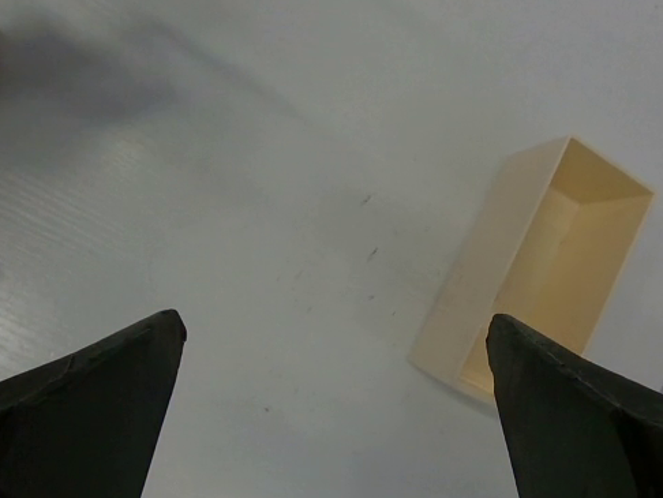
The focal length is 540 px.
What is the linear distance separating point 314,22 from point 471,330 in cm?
22.0

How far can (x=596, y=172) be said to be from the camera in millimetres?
339

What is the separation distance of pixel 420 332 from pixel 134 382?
0.273m

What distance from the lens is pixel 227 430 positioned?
34.0cm

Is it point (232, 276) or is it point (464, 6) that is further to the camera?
point (464, 6)

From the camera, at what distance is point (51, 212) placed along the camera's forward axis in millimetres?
317

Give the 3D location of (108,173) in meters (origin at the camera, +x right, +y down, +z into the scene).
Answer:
(-0.133, -0.045, 0.324)

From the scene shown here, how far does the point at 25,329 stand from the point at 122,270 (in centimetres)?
6.3

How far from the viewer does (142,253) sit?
32.9 cm

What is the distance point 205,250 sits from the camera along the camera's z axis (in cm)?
33.7

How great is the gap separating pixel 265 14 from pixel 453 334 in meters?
0.235

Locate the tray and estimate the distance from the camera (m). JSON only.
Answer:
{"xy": [478, 281], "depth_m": 0.335}

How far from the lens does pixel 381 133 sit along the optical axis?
36.3cm

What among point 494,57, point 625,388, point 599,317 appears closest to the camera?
point 625,388

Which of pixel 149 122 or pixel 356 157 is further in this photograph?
pixel 356 157

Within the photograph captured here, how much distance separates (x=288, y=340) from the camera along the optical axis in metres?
0.349

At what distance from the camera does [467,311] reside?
32.6 cm

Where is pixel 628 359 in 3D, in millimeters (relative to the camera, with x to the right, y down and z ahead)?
(234, 87, 410)
